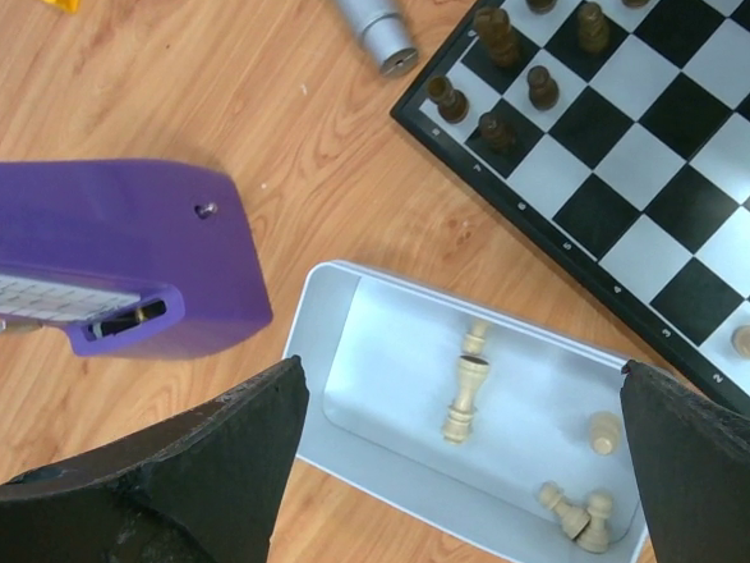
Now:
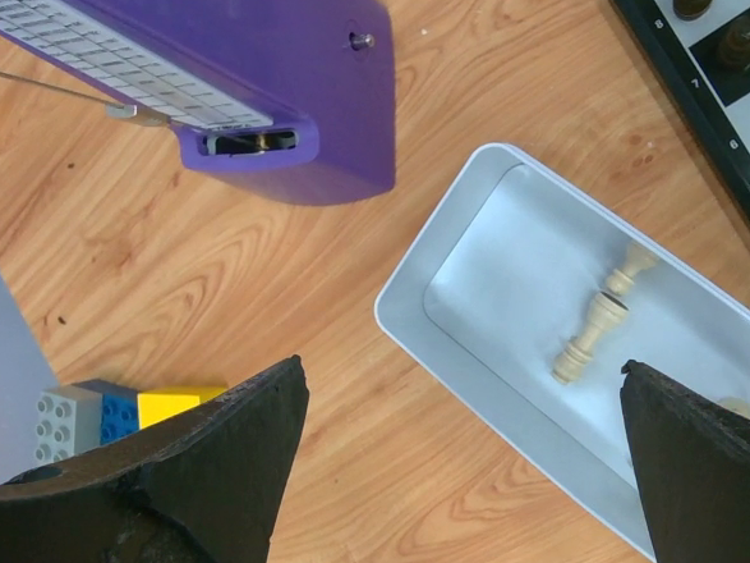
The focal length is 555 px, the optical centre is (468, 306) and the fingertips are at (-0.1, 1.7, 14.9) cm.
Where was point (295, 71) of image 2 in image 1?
[147, 252]
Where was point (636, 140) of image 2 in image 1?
[454, 223]
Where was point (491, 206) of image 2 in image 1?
[355, 311]
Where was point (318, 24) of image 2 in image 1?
[162, 209]
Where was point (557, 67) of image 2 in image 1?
[375, 184]
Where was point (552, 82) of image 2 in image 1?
[375, 197]
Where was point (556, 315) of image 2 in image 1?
[434, 386]
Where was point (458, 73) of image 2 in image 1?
[299, 210]
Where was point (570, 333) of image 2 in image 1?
[450, 398]
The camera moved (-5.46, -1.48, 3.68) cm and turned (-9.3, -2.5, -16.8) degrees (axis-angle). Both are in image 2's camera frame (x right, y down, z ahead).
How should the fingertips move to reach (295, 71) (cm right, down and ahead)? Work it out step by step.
Match in image 1: (147, 252)
Lens distortion: small
Corrected for the turn = (147, 252) rotated by (9.3, 2.5, 16.8) degrees = (208, 72)
Disparity in x = 208 - 295 = -87 px
Pixels from centre = 208 - 468 = -260 px
Depth = (focal length * move right - pixels from centre * move ahead) / disparity = (555 * (-5.46) - (-260) * 3.68) / (-87) = (-3030.3 - (-956.8)) / (-87) = -2073.5 / (-87) = 23.8 cm
Right of the camera = (x - centre x) * depth / focal length = (295 - 468) * 23.8 / 555 = -7.4 cm
Down from the camera = (y - centre y) * depth / focal length = (71 - 306) * 23.8 / 555 = -10.1 cm
Offset = (right, down, depth) - fingertips = (-7.4, -10.1, 23.8) - (-0.1, 1.7, 14.9) = (-7.3, -11.8, 8.9) cm
Between the fingers? no
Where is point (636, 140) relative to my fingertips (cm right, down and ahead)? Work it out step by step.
Match in image 1: (454, 223)
Lens distortion: small
Corrected for the turn = (454, 223) rotated by (9.3, 2.5, 16.8) degrees = (517, 132)
Disparity in x = 517 - 636 = -119 px
Pixels from centre = 517 - 468 = 49 px
Depth = (focal length * move right - pixels from centre * move ahead) / disparity = (555 * (-5.46) - 49 * 3.68) / (-119) = (-3030.3 - 180.32) / (-119) = -3210.62 / (-119) = 27.0 cm
Right of the camera = (x - centre x) * depth / focal length = (636 - 468) * 27.0 / 555 = 8.2 cm
Down from the camera = (y - centre y) * depth / focal length = (140 - 306) * 27.0 / 555 = -8.1 cm
Offset = (right, down, depth) - fingertips = (8.2, -8.1, 27.0) - (-0.1, 1.7, 14.9) = (8.3, -9.8, 12.1) cm
Between the fingers? no
